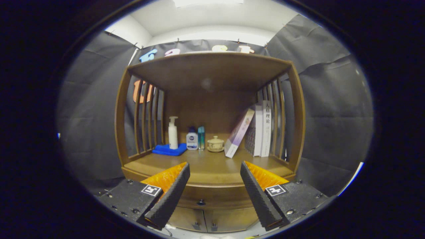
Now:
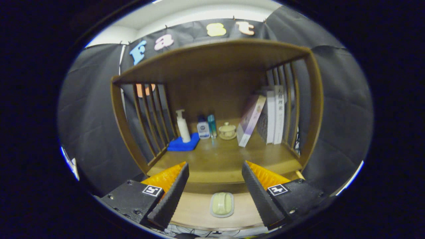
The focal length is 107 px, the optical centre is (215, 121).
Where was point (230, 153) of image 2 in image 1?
[216, 163]
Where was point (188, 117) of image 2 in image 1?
[179, 126]
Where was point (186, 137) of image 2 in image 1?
[173, 144]
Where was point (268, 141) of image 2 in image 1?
[255, 154]
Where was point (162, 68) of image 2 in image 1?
[170, 72]
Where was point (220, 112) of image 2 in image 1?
[211, 127]
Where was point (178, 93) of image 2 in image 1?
[175, 103]
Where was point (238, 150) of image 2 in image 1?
[225, 161]
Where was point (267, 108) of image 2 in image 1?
[255, 120]
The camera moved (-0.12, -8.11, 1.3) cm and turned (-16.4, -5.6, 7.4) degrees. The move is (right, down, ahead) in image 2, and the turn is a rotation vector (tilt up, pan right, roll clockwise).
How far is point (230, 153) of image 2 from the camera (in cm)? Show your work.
Same point in image 1: (216, 163)
Lens distortion: too large to triangulate
Depth ≈ 38.3 cm
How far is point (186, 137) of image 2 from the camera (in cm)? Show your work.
Same point in image 1: (173, 144)
Lens distortion: too large to triangulate
Depth ≈ 49.6 cm
